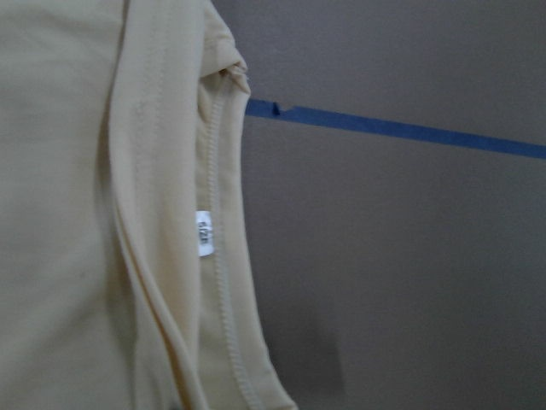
Input: What depth does the camera see point (428,278) at? Give it in cm.
Output: Depth: 21.3 cm.
Input: Point (492,363) — depth? Give it in cm.
Output: I'd say 21.1 cm.
Input: Point (155,14) further away than point (42,169)? Yes or no?
Output: yes
Input: Between point (313,73) and point (121,107), what's closest to the camera?
Output: Going with point (121,107).
Input: What's the straight distance from point (313,73) over to point (42,169)? Give it in cm.
Output: Close to 14.9 cm.
Input: Less than 10 cm between the lens and point (31,19)? Yes or no?
Output: no
Input: Estimate the real-world distance between point (492,363) and point (121,107). Give it in cm.
Output: approx 22.7 cm
Input: How far is point (31,19) located from point (428,278)? Give it in cm.
Output: They're about 23.0 cm apart.
